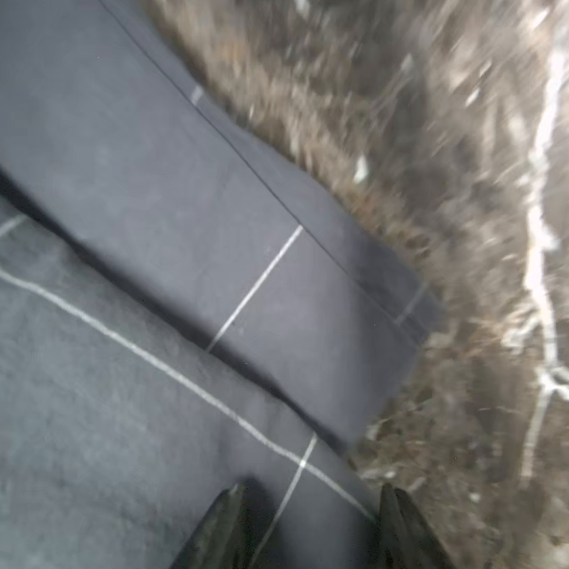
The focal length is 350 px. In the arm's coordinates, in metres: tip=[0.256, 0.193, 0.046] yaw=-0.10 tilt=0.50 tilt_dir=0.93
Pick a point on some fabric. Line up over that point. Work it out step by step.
Fabric: pixel (42, 63)
Going straight down, the gripper lands at: (308, 495)
Offset right in the image ≈ -0.068 m
Offset up in the image ≈ 0.106 m
Image right, in the arm's axes = (cos(yaw), sin(yaw)) = (cos(-0.10), sin(-0.10)) = (0.995, -0.100)
Image up, in the arm's axes = (-sin(yaw), cos(yaw)) = (0.100, 0.995)
Move = offset right × image right + offset up × image up = -0.068 × (0.995, -0.100) + 0.106 × (0.100, 0.995) = (-0.057, 0.112) m
New position = tip + move = (0.256, 0.193) + (-0.057, 0.112) = (0.199, 0.305) m
Distance to move = √((-0.057)² + 0.112²) = 0.126 m
Lined up before the move (within 0.02 m)? 0.126 ≥ 0.02, so no
